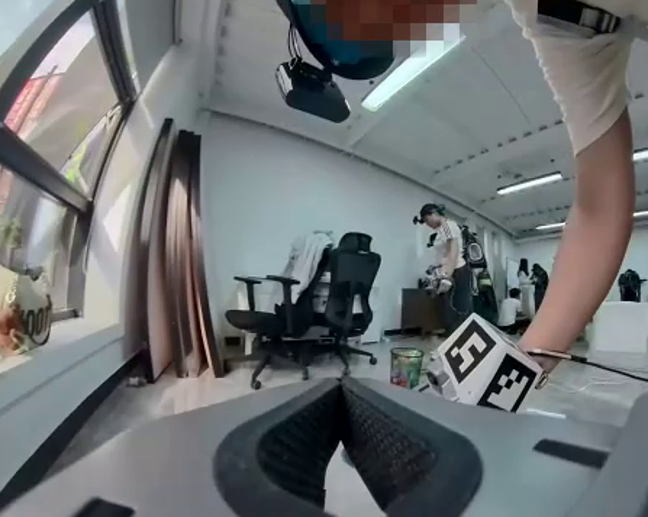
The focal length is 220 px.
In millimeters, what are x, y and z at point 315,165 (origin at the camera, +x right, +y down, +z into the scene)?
(-132, -1315, 3001)

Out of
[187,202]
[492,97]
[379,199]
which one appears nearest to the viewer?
[187,202]

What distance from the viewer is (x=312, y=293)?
176.6 centimetres

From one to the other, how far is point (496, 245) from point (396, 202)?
3820mm

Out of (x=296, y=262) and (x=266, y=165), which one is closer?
(x=296, y=262)

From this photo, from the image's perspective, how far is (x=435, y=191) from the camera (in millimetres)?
4126

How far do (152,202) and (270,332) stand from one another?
1.21 m

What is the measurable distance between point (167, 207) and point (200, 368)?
1228 mm

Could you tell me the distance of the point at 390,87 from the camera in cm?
181.7

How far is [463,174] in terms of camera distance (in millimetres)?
3388

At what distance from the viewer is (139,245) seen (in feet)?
4.02

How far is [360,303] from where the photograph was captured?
1.82 metres

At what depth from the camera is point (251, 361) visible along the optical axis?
5.828 feet

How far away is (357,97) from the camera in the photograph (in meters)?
2.39

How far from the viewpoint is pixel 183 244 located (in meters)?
1.44

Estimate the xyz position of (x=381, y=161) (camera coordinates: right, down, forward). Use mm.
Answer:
(940, -1627, 3423)

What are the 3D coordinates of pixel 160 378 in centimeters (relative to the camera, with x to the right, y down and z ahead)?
(-112.2, 78.8, 117.7)

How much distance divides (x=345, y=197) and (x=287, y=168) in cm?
91.4

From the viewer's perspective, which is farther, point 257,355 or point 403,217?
point 403,217

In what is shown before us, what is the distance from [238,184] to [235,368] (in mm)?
2042

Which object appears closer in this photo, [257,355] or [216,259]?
[257,355]

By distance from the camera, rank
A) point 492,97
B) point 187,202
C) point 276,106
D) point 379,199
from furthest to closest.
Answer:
point 379,199 → point 276,106 → point 492,97 → point 187,202

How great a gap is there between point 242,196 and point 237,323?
5.409 ft
